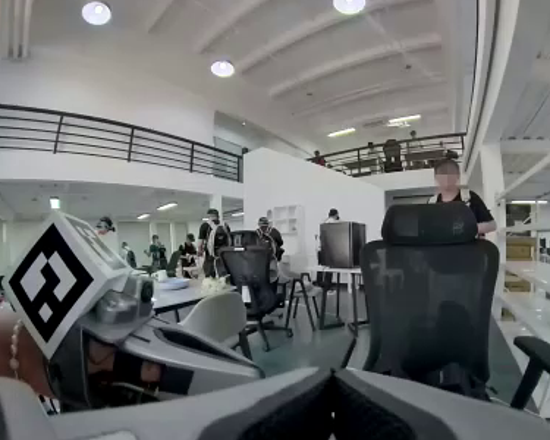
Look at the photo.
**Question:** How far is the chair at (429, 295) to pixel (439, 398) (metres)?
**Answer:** approximately 0.78 meters

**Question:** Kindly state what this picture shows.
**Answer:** The picture shows a wide-angle view of a large white indoor workspace with office chairs, tables, several people and a railed upper level.

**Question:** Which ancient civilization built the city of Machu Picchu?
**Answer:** The Inca civilization

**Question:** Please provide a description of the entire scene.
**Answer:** The photograph shows a spacious, bright interior with white walls, a high ceiling with round lamps, and an upper level bordered by dark railings. Several people in dark clothing stand among tables and chairs, and a black mesh office chair is prominent on the right. On the left, in the foreground, is a white cube-like object bearing a black-and-white square marker.

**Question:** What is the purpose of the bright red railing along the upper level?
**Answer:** The railing along the upper level is dark rather than bright red, and it appears to guard the edge of that level.

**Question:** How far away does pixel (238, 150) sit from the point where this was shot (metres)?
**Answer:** approximately 6.79 meters

